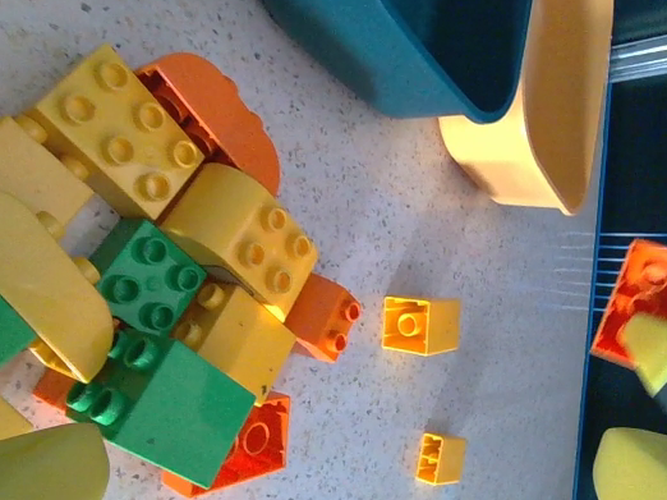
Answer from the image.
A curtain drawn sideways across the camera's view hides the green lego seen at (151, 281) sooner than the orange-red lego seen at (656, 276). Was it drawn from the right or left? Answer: left
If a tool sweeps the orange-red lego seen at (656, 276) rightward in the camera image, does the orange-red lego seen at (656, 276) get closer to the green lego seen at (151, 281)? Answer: no
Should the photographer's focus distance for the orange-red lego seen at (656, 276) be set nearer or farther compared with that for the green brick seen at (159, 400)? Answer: farther
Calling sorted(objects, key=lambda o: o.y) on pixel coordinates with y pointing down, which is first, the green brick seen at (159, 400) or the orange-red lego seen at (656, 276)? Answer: the orange-red lego
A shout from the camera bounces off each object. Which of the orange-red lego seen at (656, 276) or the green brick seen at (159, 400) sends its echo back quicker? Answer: the green brick
